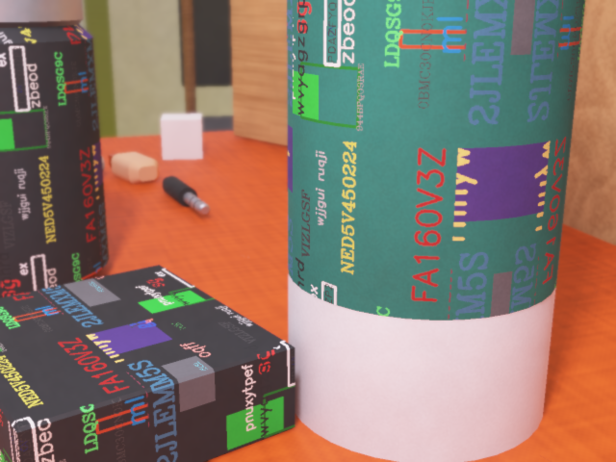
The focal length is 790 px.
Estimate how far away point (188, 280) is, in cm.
33.1
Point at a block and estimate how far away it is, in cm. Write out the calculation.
Location: (182, 136)
Edges: (181, 113), (182, 158)
Span in the image = √((182 - 181)² + (158 - 113)²) = 45 px
Physical span ≈ 3.3 cm
Depth = focal length × physical span / span in the image = 790 × 3.3 / 45 = 57.9 cm
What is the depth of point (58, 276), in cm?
30.4
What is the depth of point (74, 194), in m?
0.303
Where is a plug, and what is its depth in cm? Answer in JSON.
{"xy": [184, 194], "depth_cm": 43.9}
